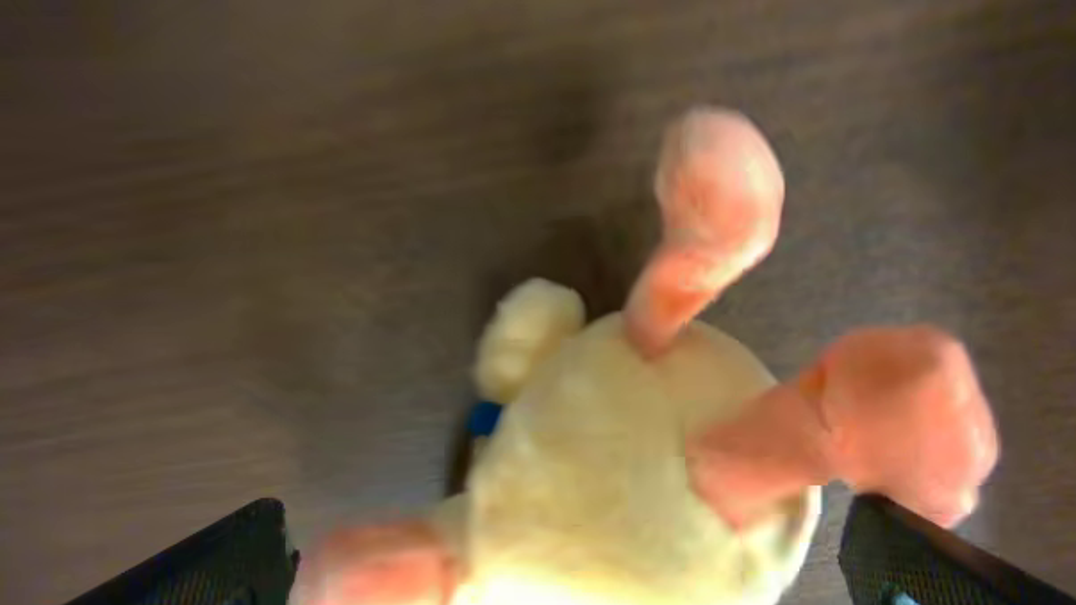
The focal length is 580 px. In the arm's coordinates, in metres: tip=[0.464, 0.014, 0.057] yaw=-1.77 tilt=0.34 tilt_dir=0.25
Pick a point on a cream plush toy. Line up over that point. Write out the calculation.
Cream plush toy: pixel (625, 534)
Where the gripper would land: (577, 500)
Error right in the image: about 0.008 m
Error up in the image: about -0.005 m
Image right, in the arm's axes = (cos(yaw), sin(yaw)) = (cos(-1.77), sin(-1.77)) = (-0.198, -0.980)
Image up, in the arm's axes = (-sin(yaw), cos(yaw)) = (0.980, -0.198)
Move = error right * image right + error up * image up = 0.008 * (-0.198, -0.980) + (-0.005) * (0.980, -0.198) = (-0.006, -0.007) m
Goal = tip + move = (0.464, 0.014) + (-0.006, -0.007) = (0.458, 0.007) m
Length of the move = sqrt((-0.006)^2 + (-0.007)^2) = 0.009 m
Lined up before the move (within 0.02 m)? 0.009 < 0.02, so yes
